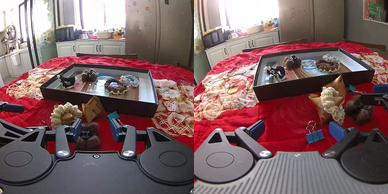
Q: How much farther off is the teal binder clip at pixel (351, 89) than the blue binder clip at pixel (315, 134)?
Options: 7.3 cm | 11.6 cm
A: 7.3 cm
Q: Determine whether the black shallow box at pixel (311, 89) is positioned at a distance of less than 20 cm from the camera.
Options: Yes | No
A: No
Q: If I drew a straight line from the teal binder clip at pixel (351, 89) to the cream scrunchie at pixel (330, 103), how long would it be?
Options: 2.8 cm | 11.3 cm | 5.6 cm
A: 11.3 cm
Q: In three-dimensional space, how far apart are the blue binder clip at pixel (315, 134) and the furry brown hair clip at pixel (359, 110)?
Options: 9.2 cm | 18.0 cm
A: 9.2 cm
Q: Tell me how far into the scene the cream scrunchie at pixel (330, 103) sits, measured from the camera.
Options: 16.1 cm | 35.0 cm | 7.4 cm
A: 16.1 cm
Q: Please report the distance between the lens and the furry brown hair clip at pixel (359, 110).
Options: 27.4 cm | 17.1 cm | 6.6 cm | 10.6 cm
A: 17.1 cm
